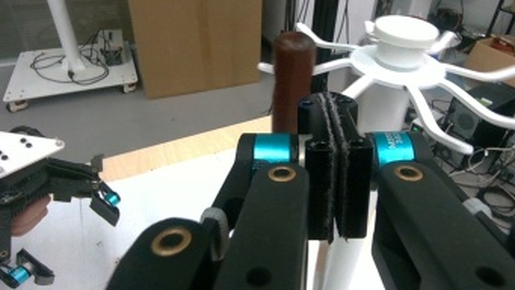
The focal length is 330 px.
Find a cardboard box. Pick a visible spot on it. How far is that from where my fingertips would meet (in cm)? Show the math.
Where the fingertips would meet: pixel (316, 127), depth ≈ 11.2 cm
Cardboard box: pixel (192, 11), depth ≈ 182.0 cm
Forward = object depth - fingertip depth = 182.0 - 11.2 = 170.8 cm
Right of the fingertips ≈ -55.2 cm
Down from the fingertips ≈ -54.2 cm
Straight-line distance = √(forward² + right² + down²) = √(170.8² + (-55.2)² + (-54.2)²) = 187.5 cm
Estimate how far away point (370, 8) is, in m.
2.475
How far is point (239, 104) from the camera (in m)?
2.000
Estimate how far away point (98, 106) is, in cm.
187.9
